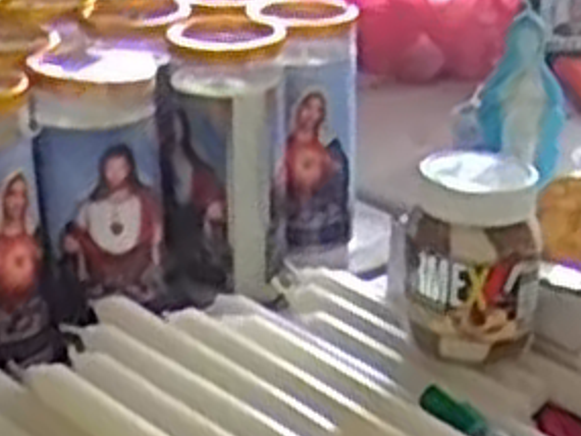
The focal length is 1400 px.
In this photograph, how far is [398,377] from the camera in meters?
0.793

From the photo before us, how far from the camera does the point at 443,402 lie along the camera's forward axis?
0.720 metres

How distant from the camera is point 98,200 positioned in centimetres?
85.0

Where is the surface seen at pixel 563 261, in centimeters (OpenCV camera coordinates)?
(16.8, 2.7, 85.3)

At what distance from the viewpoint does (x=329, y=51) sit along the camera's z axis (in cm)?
98.2

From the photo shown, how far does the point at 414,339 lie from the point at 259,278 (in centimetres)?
17.0

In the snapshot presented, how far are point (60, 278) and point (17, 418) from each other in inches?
5.48

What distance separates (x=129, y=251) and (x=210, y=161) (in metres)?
0.096

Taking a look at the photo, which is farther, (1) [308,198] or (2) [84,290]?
(1) [308,198]

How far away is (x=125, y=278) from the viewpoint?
33.99 inches

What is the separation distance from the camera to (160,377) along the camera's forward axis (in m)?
0.742

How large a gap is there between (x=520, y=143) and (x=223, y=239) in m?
0.206

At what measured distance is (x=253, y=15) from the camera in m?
0.994

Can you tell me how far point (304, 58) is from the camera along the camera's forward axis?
0.990 metres

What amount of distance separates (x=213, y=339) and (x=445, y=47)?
810mm

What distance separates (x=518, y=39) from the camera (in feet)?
2.973

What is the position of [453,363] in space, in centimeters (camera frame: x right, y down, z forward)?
(9.2, 8.2, 78.5)

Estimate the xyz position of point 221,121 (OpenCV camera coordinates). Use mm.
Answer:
(-44, -62, 914)

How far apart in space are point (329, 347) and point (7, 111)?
0.226 meters
